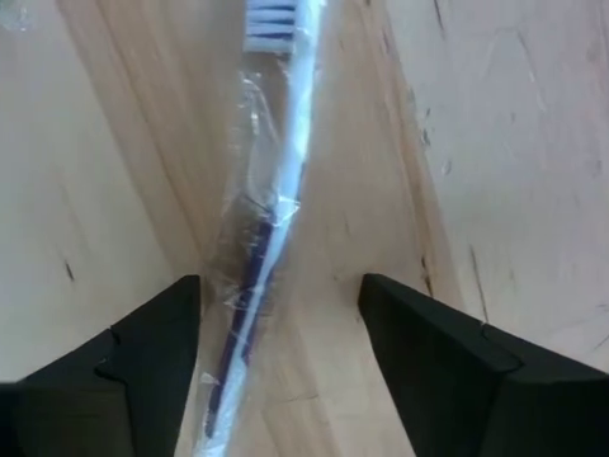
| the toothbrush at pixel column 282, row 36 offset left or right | left: 0.4 cm |
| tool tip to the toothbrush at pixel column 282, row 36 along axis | 0.5 cm |
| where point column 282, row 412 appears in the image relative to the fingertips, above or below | below |
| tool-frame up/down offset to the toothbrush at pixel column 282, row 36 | up: 6.3 cm |
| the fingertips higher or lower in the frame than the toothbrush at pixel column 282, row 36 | lower |
